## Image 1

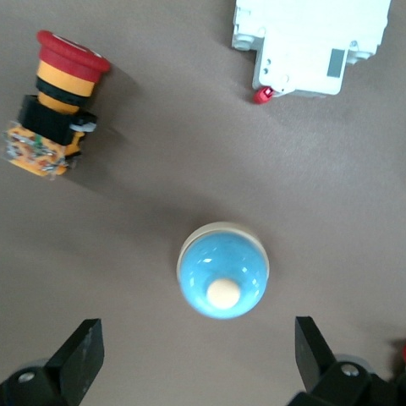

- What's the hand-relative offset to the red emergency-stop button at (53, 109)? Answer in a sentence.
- The red emergency-stop button at (53, 109) is 8.3 centimetres to the left, 11.0 centimetres up and 3.3 centimetres forward.
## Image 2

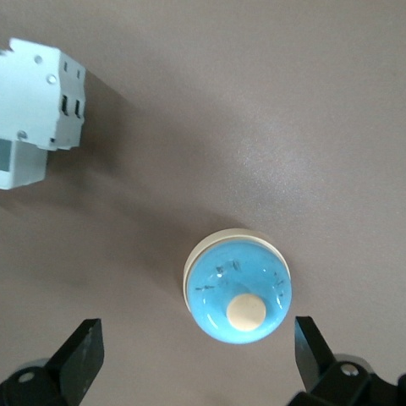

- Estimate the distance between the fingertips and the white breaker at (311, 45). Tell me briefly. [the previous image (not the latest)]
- About 15.4 centimetres.
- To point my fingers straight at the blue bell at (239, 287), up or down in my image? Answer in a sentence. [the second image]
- Camera frame says up.
